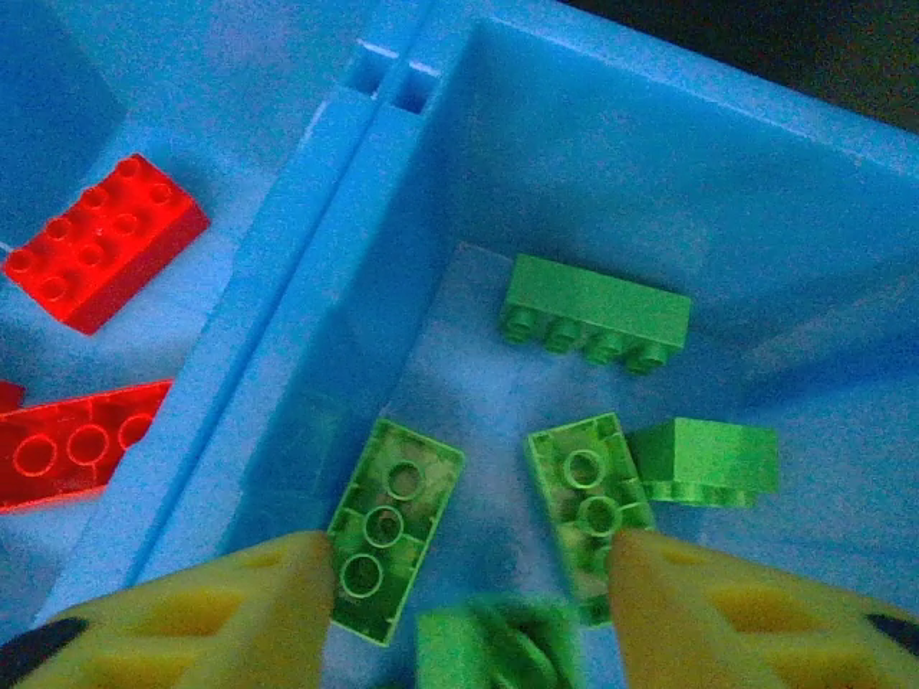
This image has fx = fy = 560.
Would swinging the camera left bring the red square block @ x=91, y=259 closer to the middle of the image?
Answer:
yes
Cropping slivers off the image's upper edge, which object is lost sooner, the green block @ x=394, y=501 or the red square block @ x=91, y=259?
Answer:
the red square block
In standard image pixel coordinates, would the check x(the green lego @ x=582, y=465) > x(the green block @ x=394, y=501) pass?
Answer:
yes
Would a gripper starting at the left edge of the image have less or more risk of hitting the red square block @ x=91, y=259 than one at the right edge?
Answer:
more
Suppose the green lego @ x=582, y=465 and the green block @ x=394, y=501 swapped spots. In the image, which side of the green block @ x=394, y=501 would the green lego @ x=582, y=465 then be on: left or right?
Answer:
left
